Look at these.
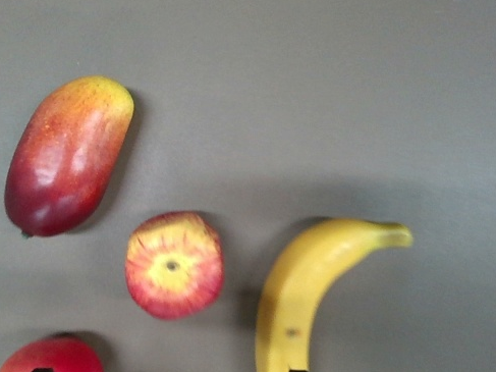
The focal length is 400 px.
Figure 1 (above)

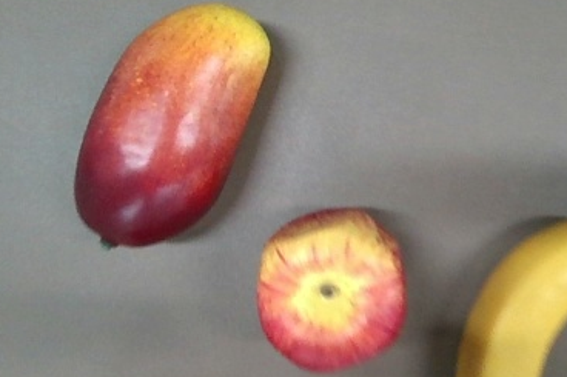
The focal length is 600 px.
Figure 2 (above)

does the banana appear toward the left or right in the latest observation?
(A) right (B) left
A
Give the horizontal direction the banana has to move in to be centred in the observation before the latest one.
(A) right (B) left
B
